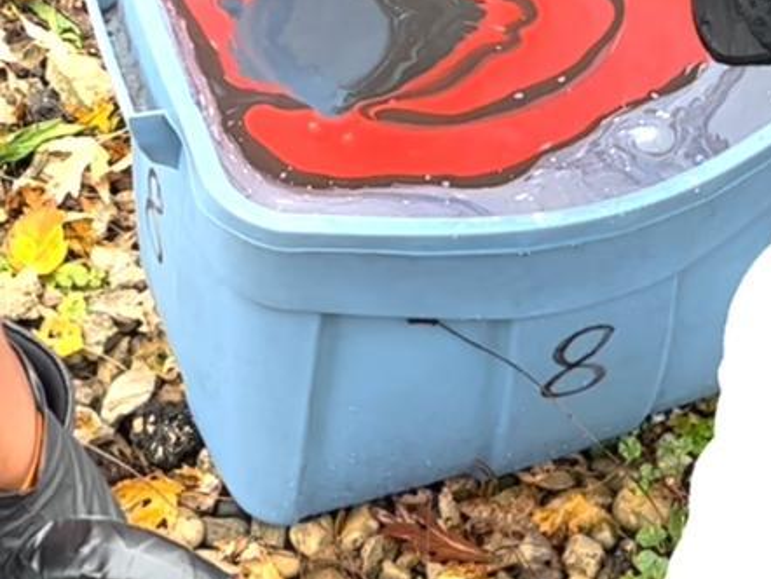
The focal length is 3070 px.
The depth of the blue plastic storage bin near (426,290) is 244.9 centimeters.
